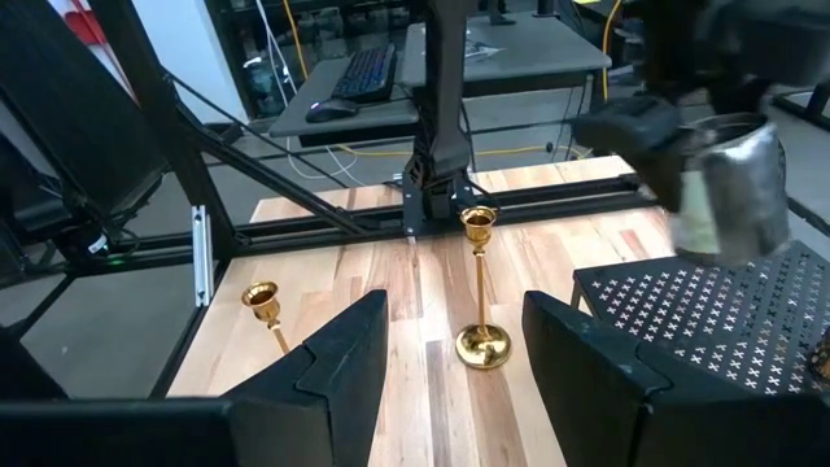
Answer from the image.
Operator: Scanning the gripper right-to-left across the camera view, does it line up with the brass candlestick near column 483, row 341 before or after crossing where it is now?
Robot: Before.
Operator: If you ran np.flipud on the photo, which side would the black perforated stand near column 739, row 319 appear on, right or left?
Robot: Right.
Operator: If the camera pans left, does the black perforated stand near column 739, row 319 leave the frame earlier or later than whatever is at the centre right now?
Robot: Earlier.
